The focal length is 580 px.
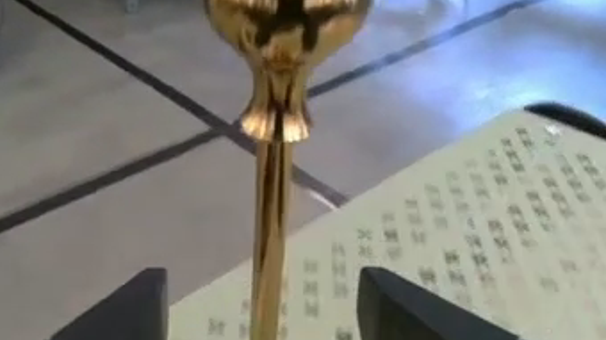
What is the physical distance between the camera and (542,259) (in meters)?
0.252

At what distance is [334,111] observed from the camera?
2444mm

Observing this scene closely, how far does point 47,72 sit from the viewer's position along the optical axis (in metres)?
2.603

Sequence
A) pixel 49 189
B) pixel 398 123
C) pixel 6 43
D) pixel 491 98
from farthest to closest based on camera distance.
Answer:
pixel 6 43
pixel 491 98
pixel 398 123
pixel 49 189

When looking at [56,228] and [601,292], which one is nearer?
[601,292]

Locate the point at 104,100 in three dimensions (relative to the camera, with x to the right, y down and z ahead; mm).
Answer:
(-854, -301, 2399)

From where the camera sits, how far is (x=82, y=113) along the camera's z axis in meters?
2.304

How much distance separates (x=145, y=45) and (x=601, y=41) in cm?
226.4

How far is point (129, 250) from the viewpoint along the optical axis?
1.653m

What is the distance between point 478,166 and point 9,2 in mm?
3729

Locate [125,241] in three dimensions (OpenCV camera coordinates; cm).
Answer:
(-53.9, 21.5, 168.9)

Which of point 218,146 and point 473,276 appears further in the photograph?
point 218,146

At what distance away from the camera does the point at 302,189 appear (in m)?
1.984

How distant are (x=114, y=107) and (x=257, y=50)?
7.946 feet

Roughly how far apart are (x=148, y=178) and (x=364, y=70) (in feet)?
4.087

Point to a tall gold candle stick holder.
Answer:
(264, 139)

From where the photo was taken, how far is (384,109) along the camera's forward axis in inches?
97.44

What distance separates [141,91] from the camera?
2.490 m
